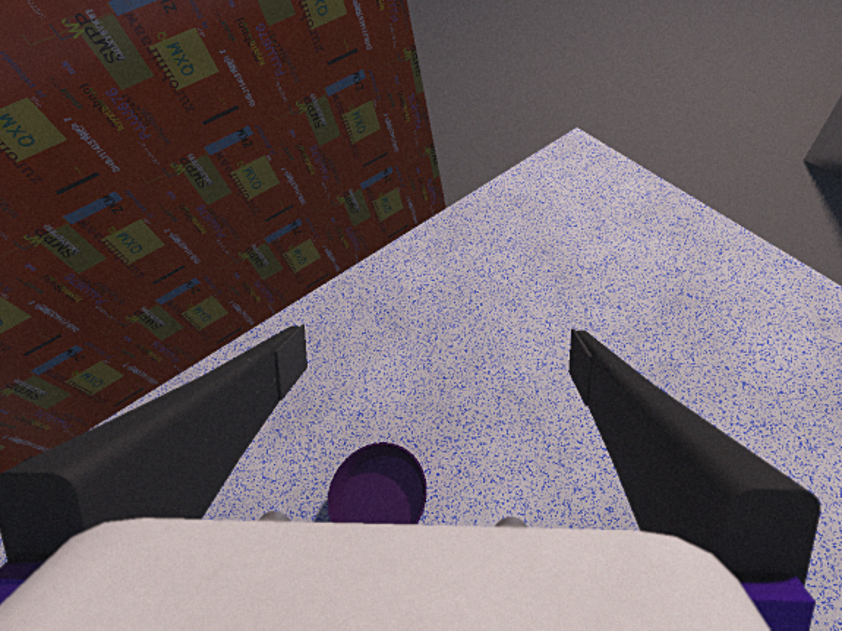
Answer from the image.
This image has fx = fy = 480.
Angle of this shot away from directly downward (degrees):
34
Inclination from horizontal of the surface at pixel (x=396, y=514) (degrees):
0
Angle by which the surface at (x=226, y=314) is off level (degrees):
90
